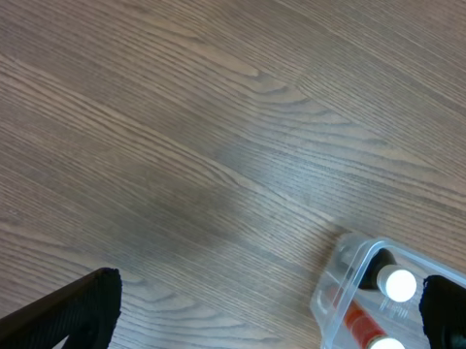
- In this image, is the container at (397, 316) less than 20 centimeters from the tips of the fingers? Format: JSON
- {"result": false}
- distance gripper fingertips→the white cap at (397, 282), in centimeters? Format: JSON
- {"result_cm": 23.2}
